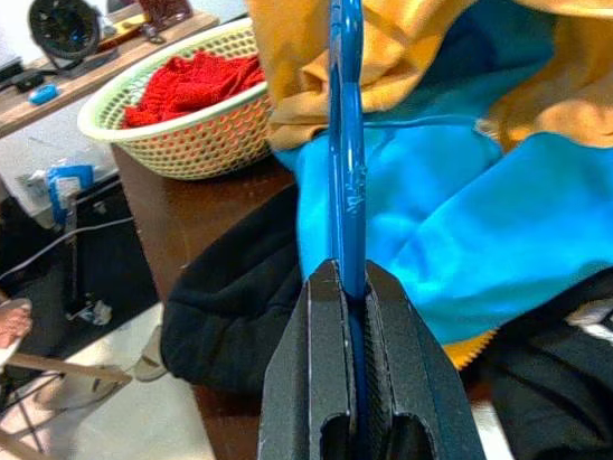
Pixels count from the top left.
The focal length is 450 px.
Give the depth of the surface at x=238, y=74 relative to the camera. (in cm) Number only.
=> 54.8
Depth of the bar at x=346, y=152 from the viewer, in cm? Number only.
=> 9.1
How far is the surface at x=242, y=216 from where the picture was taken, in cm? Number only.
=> 42.6
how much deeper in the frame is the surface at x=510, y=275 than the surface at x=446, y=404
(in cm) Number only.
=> 14.4
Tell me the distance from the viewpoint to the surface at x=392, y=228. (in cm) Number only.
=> 24.8
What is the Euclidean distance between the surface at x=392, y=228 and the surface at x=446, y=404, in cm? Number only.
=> 18.4
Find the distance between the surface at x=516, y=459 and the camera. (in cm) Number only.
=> 19.5
